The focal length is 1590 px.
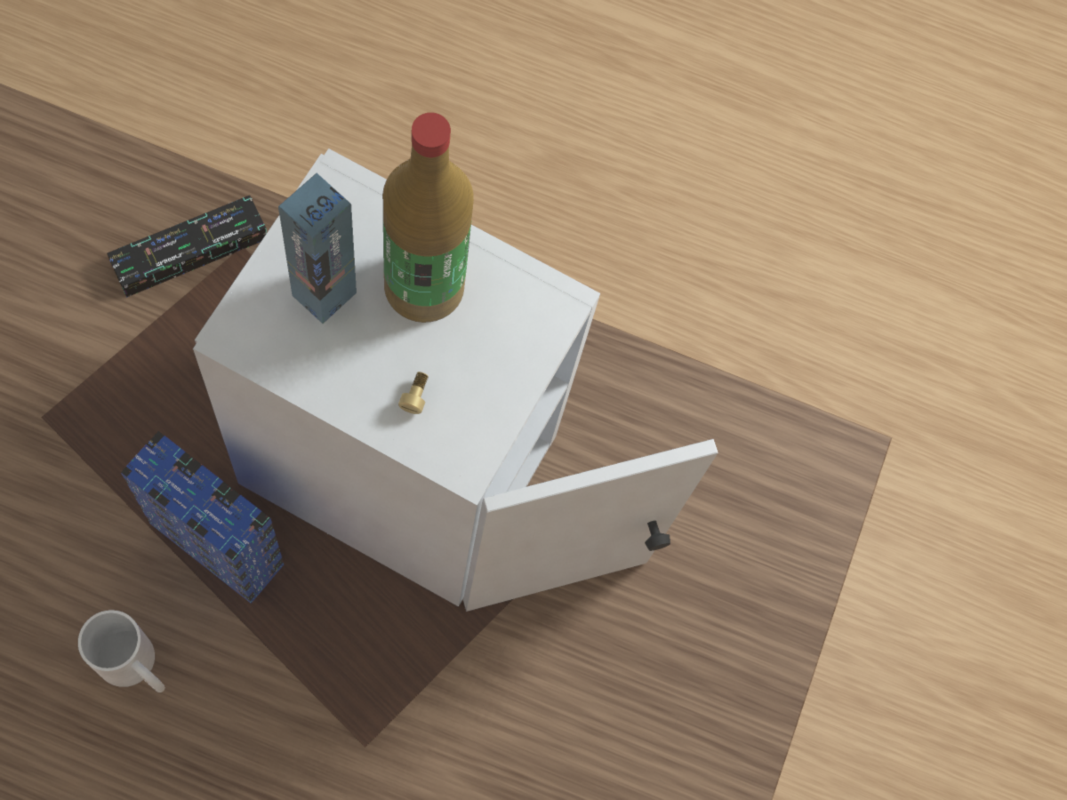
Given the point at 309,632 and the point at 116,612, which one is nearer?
the point at 116,612

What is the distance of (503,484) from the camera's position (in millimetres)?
1662

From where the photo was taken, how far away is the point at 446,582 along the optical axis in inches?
69.71

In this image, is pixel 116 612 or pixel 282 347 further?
pixel 116 612

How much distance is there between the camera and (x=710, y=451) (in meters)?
1.47

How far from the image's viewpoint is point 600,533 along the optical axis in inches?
65.09

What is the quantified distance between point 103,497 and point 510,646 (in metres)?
0.51

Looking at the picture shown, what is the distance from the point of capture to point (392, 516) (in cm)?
162.8

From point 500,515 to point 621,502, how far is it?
0.491 ft

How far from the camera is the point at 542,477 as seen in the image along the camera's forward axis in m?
1.91

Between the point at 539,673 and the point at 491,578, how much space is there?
18.5 centimetres

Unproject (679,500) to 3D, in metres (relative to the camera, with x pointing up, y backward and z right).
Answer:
(-0.101, -1.609, 0.148)

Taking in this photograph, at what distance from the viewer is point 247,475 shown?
1.81m

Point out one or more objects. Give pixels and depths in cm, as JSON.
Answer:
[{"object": "box", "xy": [319, 247], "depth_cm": 132.4}]

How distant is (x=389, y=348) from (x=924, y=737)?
5.061ft

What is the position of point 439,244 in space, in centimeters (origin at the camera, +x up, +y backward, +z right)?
(13.0, -132.4, -7.8)

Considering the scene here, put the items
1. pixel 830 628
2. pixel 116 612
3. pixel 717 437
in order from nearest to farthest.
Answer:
pixel 116 612 < pixel 717 437 < pixel 830 628

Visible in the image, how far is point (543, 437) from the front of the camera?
6.235 ft
